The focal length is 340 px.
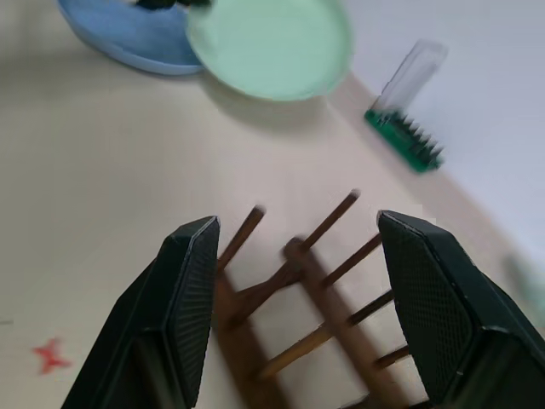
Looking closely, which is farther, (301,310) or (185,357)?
(301,310)

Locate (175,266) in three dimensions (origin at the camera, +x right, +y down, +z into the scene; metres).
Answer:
(-0.019, 0.013, 0.070)

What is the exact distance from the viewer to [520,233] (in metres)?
0.583

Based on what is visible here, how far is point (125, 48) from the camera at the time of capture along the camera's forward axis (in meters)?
0.398

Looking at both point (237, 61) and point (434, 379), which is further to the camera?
point (237, 61)

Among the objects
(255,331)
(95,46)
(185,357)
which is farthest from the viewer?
(95,46)

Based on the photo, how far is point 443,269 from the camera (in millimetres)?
68

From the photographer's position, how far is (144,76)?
38.8 centimetres

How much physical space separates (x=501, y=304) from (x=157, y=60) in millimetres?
440

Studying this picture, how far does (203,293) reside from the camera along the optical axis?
0.079 meters

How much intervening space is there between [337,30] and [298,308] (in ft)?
1.182

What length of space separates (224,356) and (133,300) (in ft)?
0.622

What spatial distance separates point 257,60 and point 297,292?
29.1 centimetres

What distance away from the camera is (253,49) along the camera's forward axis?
0.421 m

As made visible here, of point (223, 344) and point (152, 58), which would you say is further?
point (152, 58)

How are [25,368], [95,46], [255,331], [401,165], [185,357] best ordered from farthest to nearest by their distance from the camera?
1. [401,165]
2. [95,46]
3. [255,331]
4. [25,368]
5. [185,357]

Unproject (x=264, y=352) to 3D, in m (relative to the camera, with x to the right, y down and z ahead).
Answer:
(-0.003, 0.103, 0.235)

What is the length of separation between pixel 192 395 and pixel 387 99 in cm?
70.3

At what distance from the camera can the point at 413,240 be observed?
79mm

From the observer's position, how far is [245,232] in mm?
209

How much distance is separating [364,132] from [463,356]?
1.884 ft

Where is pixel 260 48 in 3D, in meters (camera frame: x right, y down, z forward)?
(-0.011, -0.197, 0.424)

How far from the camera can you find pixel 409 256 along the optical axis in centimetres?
8.1
